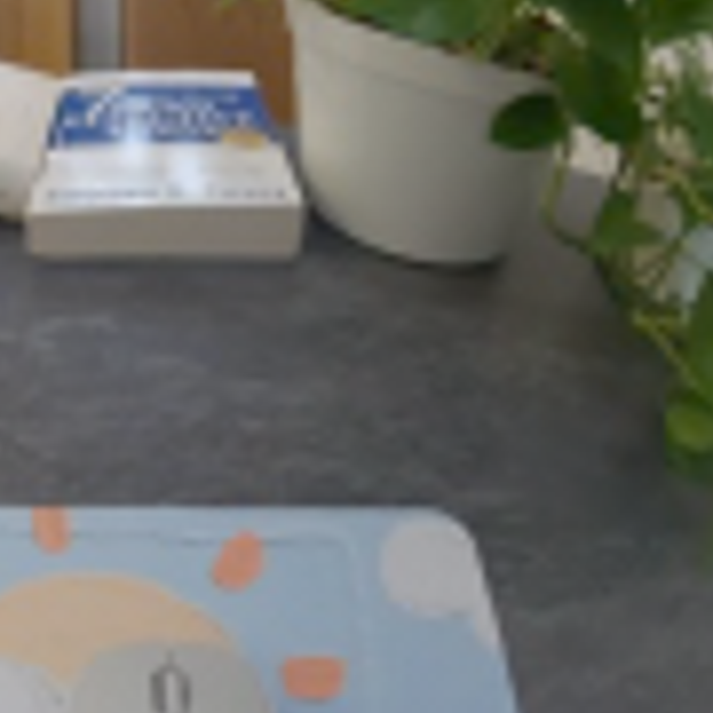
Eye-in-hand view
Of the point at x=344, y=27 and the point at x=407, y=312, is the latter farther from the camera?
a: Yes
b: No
a: Yes
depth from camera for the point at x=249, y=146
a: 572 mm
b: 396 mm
b: 396 mm
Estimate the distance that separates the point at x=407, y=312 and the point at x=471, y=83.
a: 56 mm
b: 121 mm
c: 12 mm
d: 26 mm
b: 121 mm
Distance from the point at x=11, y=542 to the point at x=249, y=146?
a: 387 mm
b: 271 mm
b: 271 mm
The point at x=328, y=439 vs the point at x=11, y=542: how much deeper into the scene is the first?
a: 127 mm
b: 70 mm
b: 70 mm
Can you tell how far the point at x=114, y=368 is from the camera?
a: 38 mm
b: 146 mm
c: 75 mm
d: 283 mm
d: 283 mm
